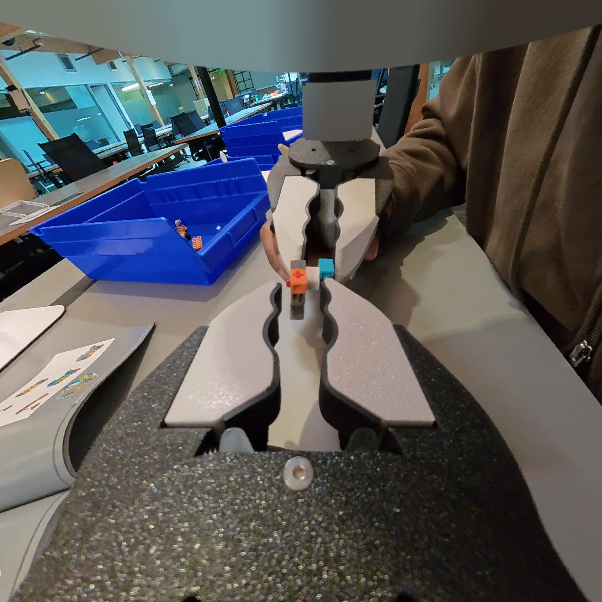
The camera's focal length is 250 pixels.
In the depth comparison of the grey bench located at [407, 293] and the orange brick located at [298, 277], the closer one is the orange brick.
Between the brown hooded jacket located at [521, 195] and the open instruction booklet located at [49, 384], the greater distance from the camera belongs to the open instruction booklet.
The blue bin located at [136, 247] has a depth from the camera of 12.7 inches.
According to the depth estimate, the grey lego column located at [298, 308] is 5.2 inches from the camera.
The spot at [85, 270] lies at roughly 16.4 inches from the camera.
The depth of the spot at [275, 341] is 4.2 inches.
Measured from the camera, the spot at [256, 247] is 15.7 inches away.
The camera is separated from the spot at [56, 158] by 88.7 inches.
